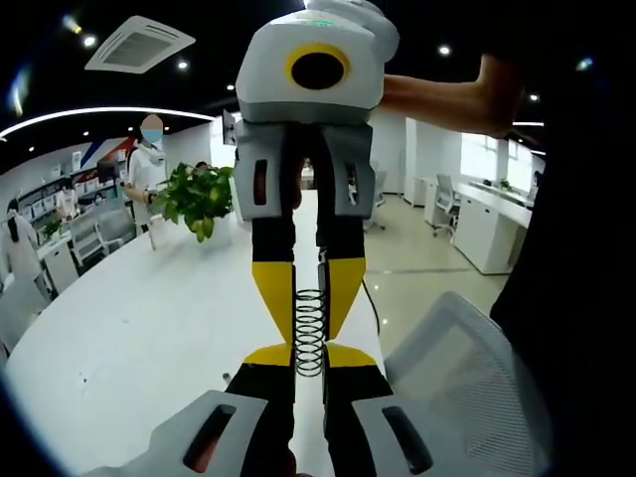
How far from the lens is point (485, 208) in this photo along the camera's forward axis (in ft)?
5.403

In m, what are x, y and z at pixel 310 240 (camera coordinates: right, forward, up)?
(-0.007, 0.787, 0.027)

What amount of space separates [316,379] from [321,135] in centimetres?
32.5

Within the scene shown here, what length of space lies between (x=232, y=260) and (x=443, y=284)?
189.2cm

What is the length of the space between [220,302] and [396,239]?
2626mm

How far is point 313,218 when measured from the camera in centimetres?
104.1

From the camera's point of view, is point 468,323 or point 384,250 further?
point 384,250

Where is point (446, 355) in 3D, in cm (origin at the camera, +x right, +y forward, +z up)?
(18.6, 22.0, -14.8)

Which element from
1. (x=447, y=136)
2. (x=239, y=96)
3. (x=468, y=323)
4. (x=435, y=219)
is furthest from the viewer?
(x=447, y=136)

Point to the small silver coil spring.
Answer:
(310, 329)

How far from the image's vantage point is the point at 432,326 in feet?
0.820

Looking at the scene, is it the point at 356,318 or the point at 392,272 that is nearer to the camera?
the point at 356,318

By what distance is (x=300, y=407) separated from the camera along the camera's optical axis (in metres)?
0.239

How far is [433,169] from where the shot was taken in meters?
3.881

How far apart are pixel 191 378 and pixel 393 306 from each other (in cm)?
155.4

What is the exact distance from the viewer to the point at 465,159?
367.5 centimetres

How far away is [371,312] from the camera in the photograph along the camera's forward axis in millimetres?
426

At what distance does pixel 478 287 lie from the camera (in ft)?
5.194
